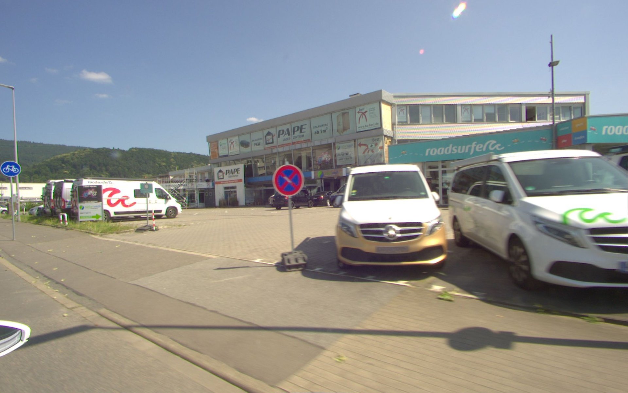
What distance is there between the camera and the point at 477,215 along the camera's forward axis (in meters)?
6.16

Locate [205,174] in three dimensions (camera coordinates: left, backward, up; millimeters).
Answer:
(18841, -55834, 4743)

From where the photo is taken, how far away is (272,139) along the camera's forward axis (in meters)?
42.0

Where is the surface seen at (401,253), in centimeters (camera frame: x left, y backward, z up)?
(-135, -495, -75)

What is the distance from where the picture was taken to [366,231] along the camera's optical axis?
17.2 feet

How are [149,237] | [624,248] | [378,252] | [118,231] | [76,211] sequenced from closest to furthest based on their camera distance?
[624,248] < [378,252] < [149,237] < [118,231] < [76,211]

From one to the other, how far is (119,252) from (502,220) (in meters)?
9.45

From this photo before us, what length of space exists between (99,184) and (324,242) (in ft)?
44.3

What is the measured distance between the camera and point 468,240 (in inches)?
287

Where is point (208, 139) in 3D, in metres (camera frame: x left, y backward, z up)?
(16.76, -50.62, 9.53)

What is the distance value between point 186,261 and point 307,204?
21906mm

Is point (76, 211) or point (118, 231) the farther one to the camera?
point (76, 211)

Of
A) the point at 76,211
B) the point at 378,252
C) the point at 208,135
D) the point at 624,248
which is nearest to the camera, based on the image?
the point at 624,248

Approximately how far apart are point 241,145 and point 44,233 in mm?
33786

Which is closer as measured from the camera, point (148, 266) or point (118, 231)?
point (148, 266)

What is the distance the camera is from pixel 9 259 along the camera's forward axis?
9.23m

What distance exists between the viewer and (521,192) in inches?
185

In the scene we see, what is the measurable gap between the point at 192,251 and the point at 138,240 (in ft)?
12.2

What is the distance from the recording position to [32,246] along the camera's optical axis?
1104cm

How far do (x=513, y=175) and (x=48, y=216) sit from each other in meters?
28.2

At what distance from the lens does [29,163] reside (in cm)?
1319

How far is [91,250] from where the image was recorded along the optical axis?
31.2 feet
